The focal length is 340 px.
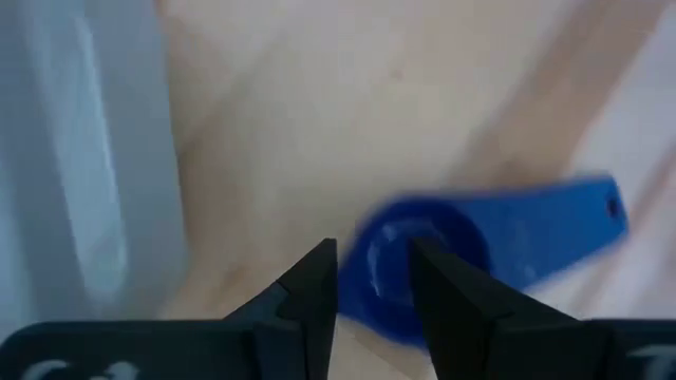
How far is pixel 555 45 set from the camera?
160 millimetres

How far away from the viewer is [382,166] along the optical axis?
0.145 metres

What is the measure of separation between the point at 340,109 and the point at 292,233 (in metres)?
0.056

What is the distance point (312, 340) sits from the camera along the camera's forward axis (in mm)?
63

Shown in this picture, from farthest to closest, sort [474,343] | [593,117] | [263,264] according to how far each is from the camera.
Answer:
[593,117], [263,264], [474,343]

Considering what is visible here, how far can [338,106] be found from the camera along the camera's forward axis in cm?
14.5

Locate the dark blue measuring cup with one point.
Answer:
(393, 266)

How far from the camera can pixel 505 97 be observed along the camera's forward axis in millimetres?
154

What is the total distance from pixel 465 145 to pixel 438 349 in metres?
0.095

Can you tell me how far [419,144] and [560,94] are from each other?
73mm

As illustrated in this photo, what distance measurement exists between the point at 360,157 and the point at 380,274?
0.048 metres

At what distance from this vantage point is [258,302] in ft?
0.214

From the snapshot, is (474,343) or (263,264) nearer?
(474,343)

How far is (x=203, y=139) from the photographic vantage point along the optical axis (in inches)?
5.41

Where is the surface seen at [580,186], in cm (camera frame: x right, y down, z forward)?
(10.3, -0.3, 14.5)

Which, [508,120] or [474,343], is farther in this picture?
[508,120]

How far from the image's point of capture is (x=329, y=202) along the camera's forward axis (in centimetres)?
14.1

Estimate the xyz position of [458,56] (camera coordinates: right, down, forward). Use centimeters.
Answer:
(5.3, -6.2, 15.4)
